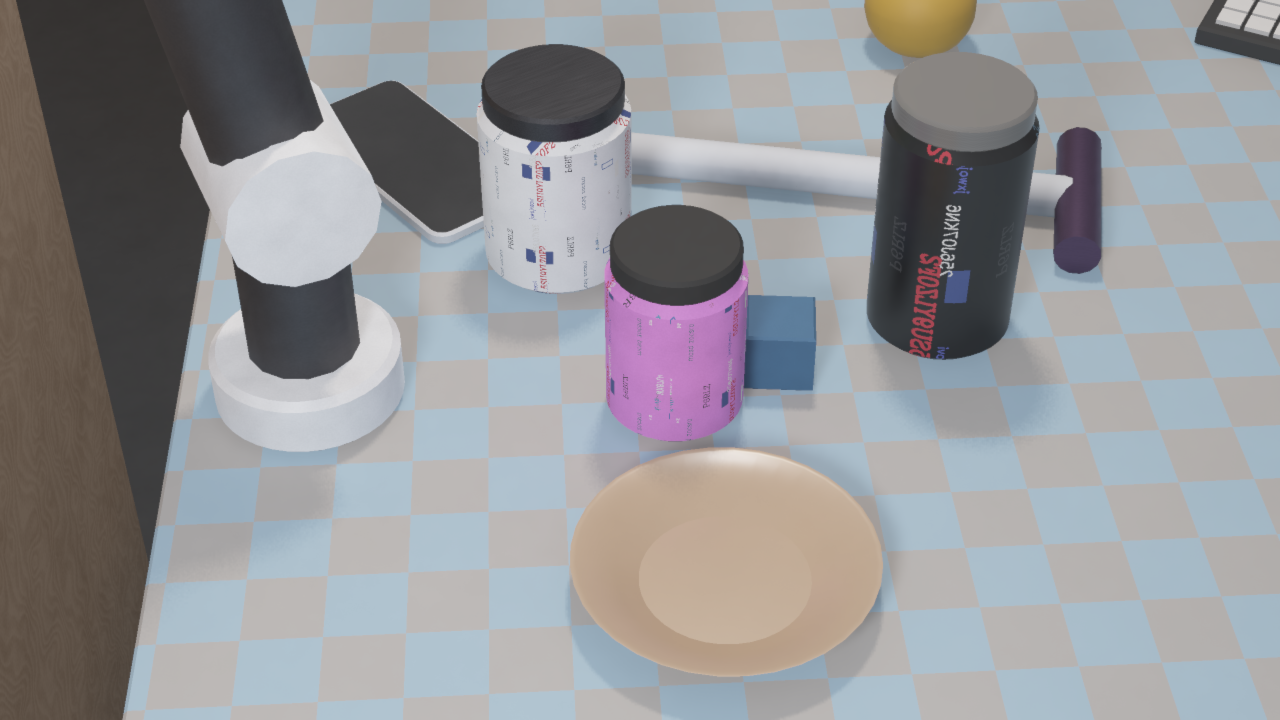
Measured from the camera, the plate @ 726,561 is 972 mm away.
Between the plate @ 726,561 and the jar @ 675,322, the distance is 119 mm.
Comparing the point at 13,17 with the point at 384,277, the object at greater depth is the point at 13,17.
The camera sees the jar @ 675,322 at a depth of 981 mm.
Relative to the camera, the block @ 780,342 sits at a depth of 1048 mm.
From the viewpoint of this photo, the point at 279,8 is 904 mm away.
